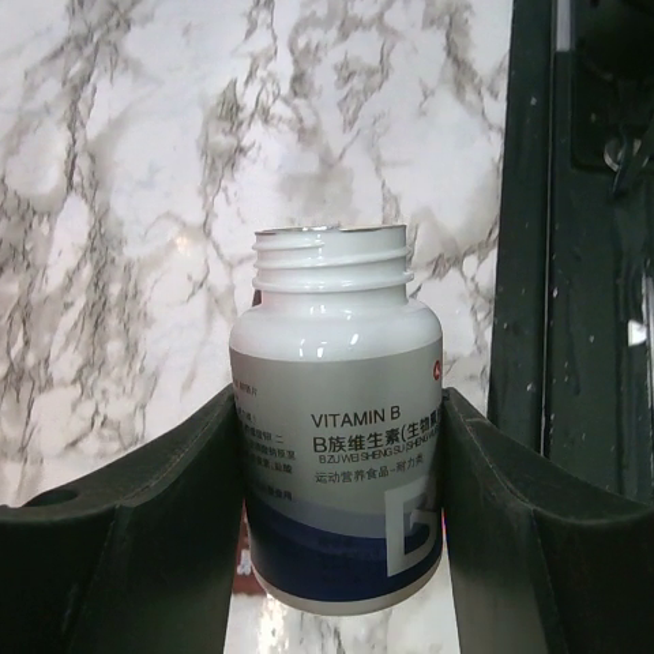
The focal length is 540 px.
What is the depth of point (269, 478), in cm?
11.4
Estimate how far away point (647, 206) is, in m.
0.361
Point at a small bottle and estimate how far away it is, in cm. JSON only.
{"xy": [335, 357], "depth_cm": 10.3}
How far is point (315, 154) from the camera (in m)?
0.382
